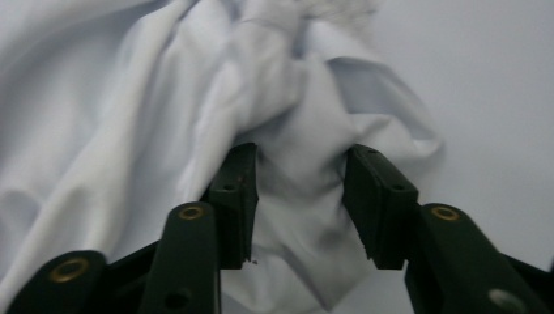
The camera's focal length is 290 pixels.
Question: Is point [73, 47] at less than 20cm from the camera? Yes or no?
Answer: Yes.

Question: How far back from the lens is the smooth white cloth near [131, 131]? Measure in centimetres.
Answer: 10.6cm.

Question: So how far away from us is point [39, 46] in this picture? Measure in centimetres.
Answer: 13.4cm.

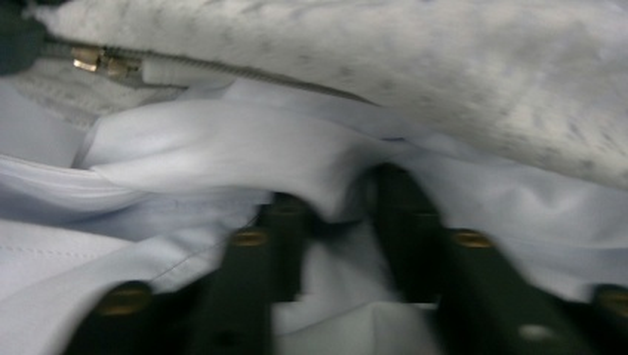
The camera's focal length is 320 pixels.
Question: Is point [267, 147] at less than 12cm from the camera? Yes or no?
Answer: Yes.

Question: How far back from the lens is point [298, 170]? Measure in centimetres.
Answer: 9.3cm.

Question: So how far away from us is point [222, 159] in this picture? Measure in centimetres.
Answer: 9.2cm.

